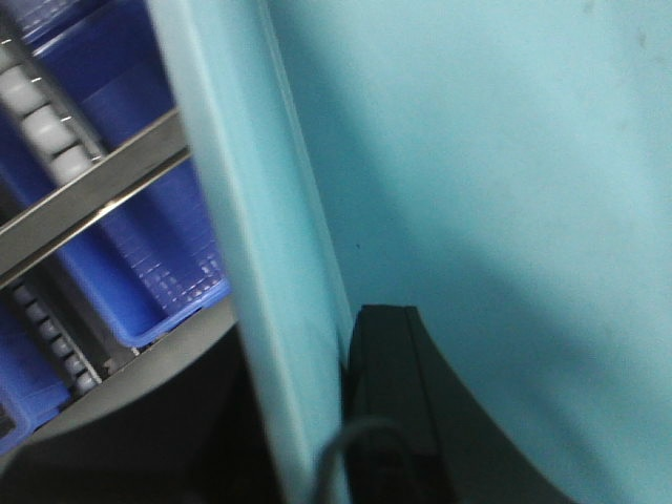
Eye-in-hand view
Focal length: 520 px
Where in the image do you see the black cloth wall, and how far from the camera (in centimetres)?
This image doesn't seem to have a black cloth wall in it.

Point to the light-blue wall.
column 236, row 210

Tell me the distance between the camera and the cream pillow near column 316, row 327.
This image doesn't seem to have a cream pillow in it.

